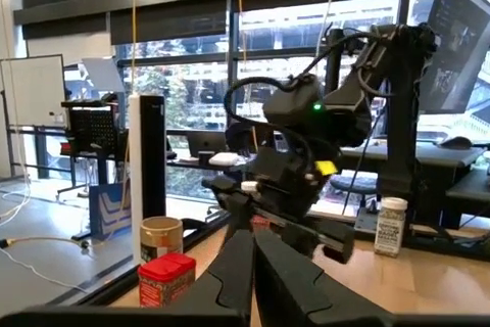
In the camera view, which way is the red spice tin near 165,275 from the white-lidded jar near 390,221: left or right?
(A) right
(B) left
(B)
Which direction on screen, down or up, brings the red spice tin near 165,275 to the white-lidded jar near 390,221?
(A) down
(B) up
(B)
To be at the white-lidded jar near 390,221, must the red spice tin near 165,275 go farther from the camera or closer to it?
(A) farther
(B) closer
(A)
